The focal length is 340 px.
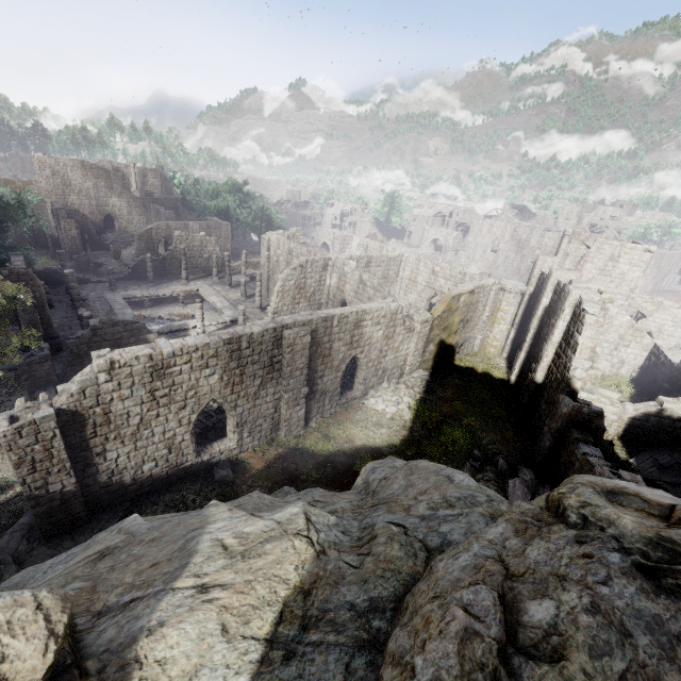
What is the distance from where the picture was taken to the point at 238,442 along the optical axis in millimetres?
16500

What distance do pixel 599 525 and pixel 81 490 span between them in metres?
15.4

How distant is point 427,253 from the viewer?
78500mm

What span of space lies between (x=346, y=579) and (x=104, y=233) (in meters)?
67.1

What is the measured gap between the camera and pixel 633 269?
1112 inches

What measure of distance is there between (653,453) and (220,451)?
22937 millimetres

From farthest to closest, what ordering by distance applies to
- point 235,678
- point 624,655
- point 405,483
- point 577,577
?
point 405,483 → point 235,678 → point 577,577 → point 624,655

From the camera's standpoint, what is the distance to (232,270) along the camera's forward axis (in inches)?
1738

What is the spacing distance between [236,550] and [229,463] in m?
13.0

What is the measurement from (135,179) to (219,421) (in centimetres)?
6898

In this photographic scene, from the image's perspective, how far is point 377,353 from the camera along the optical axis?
68.5 feet

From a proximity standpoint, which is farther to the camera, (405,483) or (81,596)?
(405,483)

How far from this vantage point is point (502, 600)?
2439mm

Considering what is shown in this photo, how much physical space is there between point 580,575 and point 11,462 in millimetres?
14028

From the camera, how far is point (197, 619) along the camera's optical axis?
3.20m

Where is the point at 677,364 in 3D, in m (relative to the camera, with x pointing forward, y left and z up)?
(23.34, -23.09, -1.64)

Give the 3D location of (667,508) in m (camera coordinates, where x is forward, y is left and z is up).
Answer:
(3.04, -2.92, -1.50)

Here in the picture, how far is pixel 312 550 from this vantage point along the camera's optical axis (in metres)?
4.00

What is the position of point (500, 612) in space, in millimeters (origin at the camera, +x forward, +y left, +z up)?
(2279, -1072, -1820)

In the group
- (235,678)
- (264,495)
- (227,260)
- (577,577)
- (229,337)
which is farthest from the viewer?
(227,260)

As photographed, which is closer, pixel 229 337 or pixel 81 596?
pixel 81 596

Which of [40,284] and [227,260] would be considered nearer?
[40,284]

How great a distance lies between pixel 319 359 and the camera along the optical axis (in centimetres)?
1777
